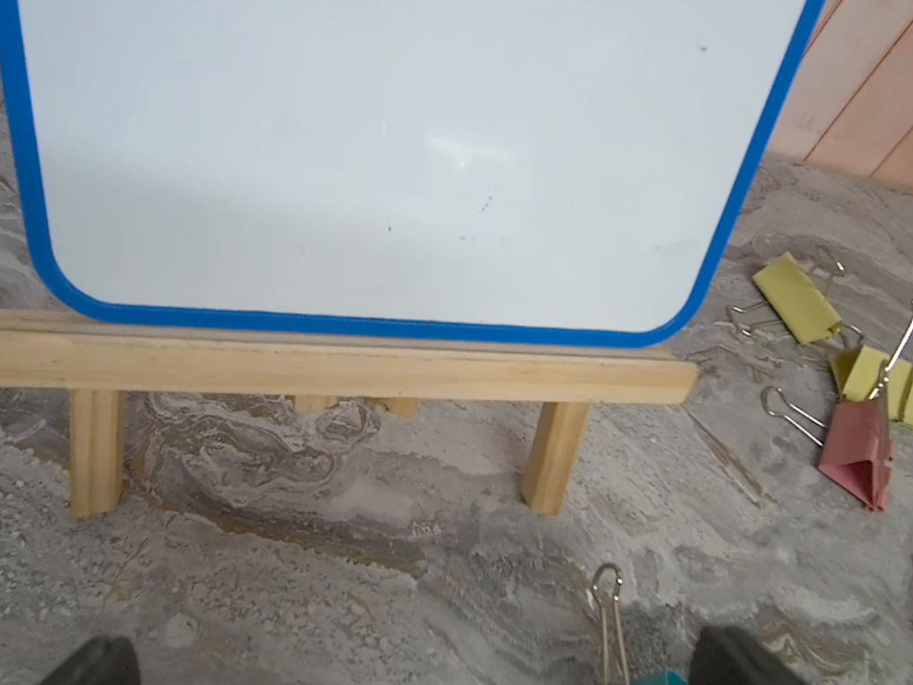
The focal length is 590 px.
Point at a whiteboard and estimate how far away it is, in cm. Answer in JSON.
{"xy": [403, 36], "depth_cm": 14.7}
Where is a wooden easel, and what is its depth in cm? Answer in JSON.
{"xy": [35, 351], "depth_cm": 15.7}
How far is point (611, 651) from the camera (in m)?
0.228
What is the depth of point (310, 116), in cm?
15.2
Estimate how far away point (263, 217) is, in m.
0.162
